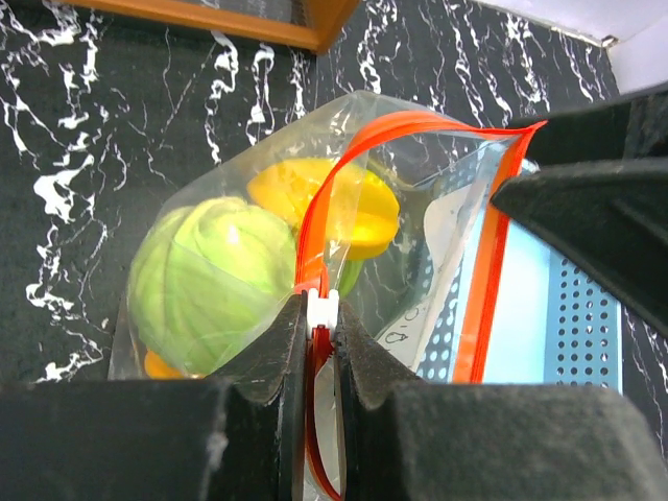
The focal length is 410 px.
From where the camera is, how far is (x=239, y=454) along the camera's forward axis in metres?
0.038

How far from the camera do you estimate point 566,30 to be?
2.311 ft

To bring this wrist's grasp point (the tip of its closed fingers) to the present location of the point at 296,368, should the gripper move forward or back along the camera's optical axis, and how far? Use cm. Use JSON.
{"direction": "back", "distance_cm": 6.6}

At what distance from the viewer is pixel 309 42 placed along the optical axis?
420 mm

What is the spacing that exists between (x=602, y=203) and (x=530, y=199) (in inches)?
0.83

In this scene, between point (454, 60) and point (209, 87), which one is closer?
point (209, 87)

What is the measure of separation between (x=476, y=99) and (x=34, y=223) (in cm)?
52.1

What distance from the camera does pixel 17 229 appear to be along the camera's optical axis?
0.289 metres

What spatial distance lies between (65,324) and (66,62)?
215mm

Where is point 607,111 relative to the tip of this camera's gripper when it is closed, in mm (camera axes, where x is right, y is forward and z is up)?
(134, 41, 86)

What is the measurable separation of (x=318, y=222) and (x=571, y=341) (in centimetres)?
41.1

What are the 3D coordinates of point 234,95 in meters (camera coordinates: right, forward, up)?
(-0.089, 0.393, 0.152)

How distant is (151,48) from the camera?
0.369 meters

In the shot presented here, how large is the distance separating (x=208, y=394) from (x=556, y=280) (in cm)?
55.0

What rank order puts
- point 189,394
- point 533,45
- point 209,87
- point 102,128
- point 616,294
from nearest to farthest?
1. point 189,394
2. point 616,294
3. point 102,128
4. point 209,87
5. point 533,45

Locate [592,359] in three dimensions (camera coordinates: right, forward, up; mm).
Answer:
(279, 425, -112)

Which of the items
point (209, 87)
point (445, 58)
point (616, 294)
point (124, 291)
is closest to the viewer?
point (616, 294)

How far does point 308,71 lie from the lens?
0.439 m

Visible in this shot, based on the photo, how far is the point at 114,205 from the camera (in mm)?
321

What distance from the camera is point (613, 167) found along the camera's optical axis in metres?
0.127

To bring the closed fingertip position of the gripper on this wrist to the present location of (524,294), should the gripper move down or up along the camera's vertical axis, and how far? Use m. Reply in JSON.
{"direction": "down", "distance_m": 0.031}

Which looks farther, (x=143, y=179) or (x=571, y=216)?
(x=143, y=179)

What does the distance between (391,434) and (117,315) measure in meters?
0.317

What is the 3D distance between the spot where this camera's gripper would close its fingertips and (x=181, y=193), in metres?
0.240

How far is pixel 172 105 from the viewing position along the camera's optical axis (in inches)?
14.30

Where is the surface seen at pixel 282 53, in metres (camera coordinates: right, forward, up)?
(-0.047, 0.431, 0.211)

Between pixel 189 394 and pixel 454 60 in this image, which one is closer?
pixel 189 394
